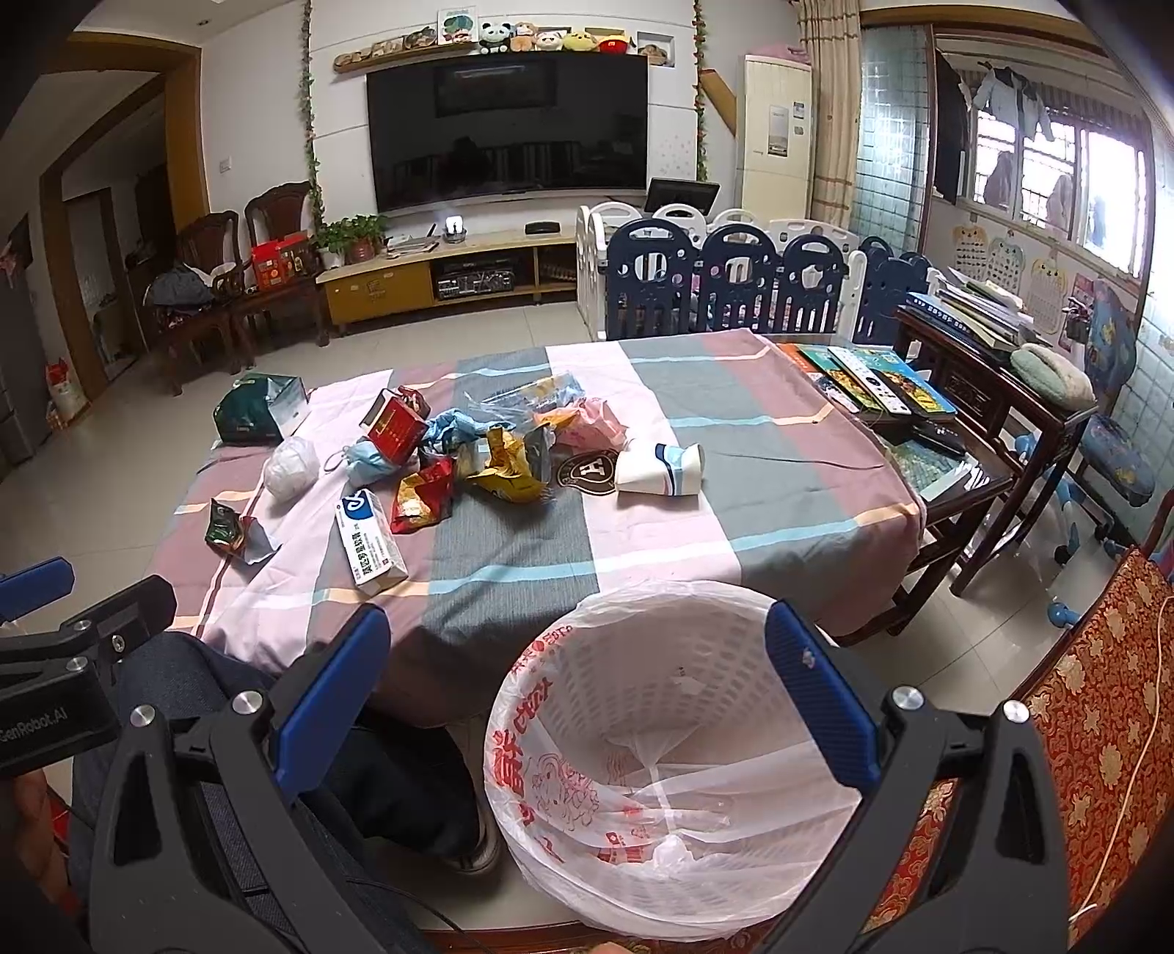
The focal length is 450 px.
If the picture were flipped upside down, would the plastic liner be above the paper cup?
yes
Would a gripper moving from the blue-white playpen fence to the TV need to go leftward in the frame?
yes
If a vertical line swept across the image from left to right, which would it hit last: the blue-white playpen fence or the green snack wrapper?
the blue-white playpen fence
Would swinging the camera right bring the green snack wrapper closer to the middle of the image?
no
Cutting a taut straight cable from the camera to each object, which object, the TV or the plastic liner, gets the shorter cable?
the plastic liner
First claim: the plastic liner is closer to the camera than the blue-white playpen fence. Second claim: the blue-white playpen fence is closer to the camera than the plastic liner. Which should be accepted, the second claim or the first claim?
the first claim
